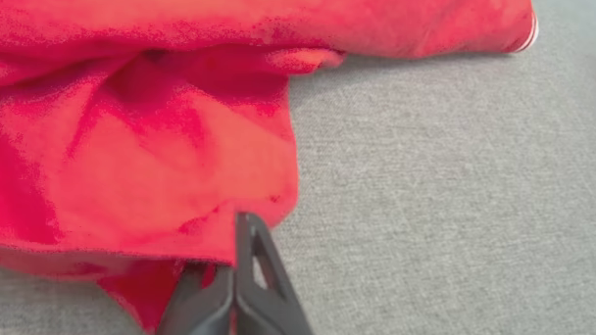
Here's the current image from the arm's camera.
Question: Estimate how far the spot at pixel (352, 112) lies from the spot at pixel (447, 201) in the physical scene.
Answer: 0.050 m

Question: Estimate, in the real 3D scene, the distance from the spot at pixel (541, 102) to the spot at pixel (271, 110).
Answer: 0.196 m

Question: The spot at pixel (94, 276) closer than 0.22 m to the lens?
Answer: yes

Question: Please verify whether the lens is less than 0.3 m from the spot at pixel (202, 56).
Answer: yes

